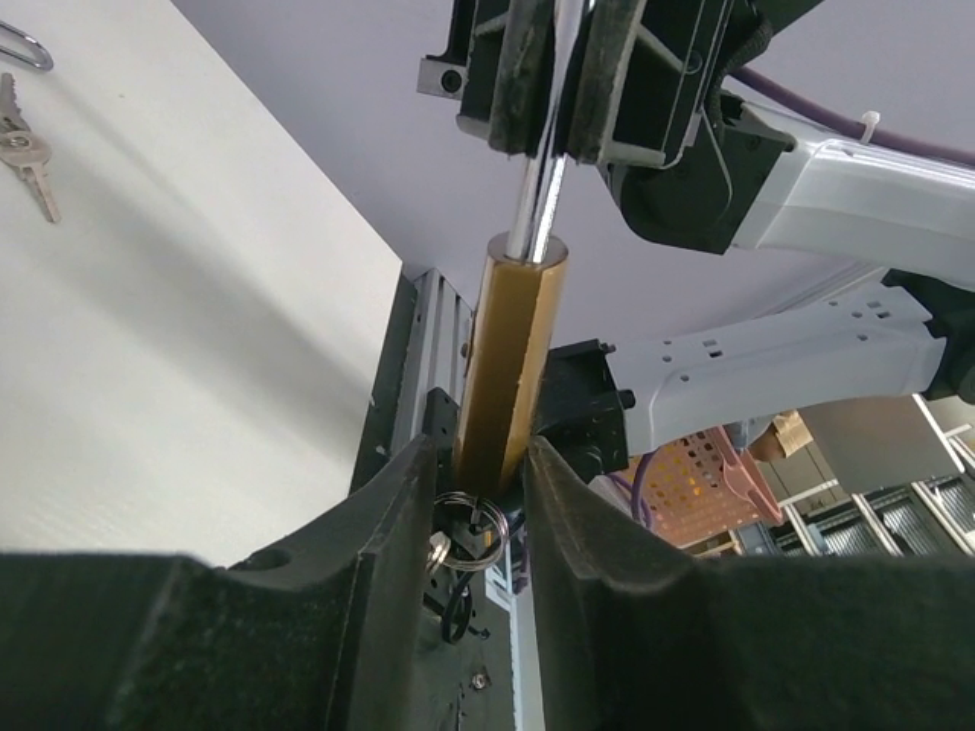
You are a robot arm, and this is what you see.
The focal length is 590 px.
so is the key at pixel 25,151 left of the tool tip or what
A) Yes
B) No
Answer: A
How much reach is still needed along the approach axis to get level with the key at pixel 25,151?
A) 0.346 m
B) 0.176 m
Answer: B
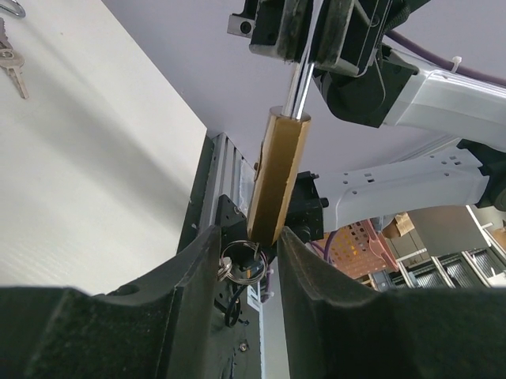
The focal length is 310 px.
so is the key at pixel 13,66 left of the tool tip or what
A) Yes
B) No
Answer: A
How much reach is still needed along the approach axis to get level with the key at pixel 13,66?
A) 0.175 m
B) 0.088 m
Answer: A
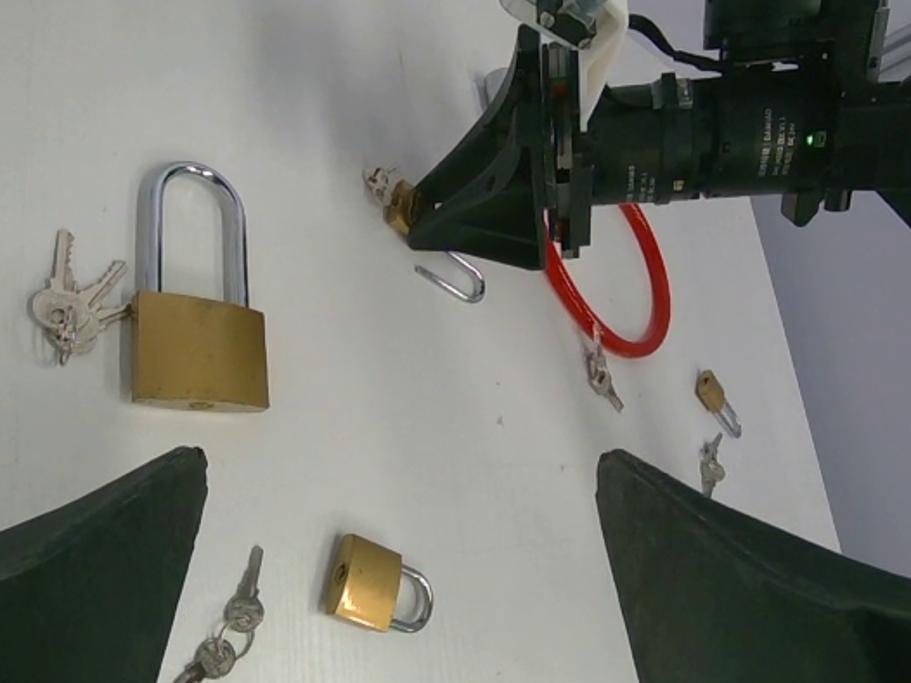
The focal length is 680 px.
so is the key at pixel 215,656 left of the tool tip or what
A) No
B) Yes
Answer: B
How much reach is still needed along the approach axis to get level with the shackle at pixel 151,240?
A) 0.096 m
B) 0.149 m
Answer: B
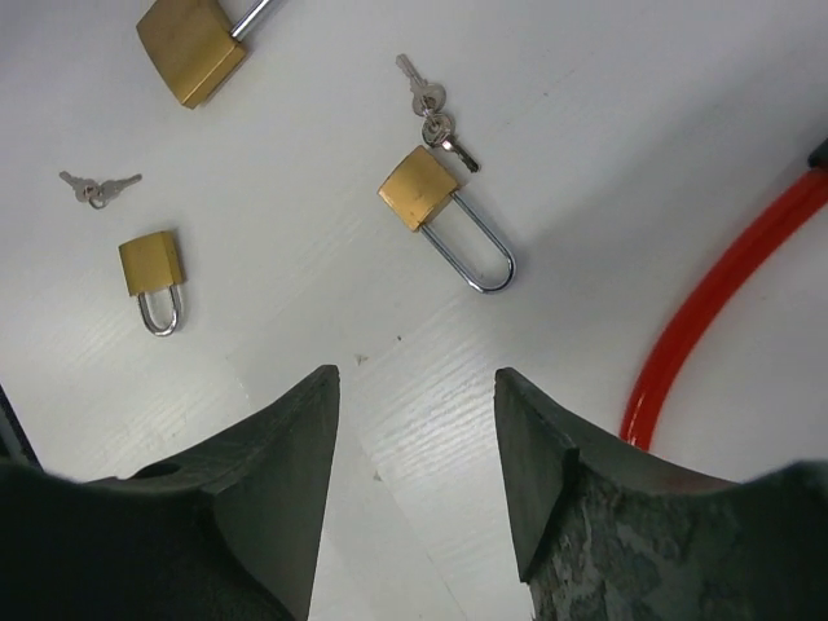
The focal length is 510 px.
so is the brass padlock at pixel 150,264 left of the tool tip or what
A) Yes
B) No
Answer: A
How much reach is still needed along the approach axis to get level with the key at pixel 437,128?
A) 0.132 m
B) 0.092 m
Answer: A
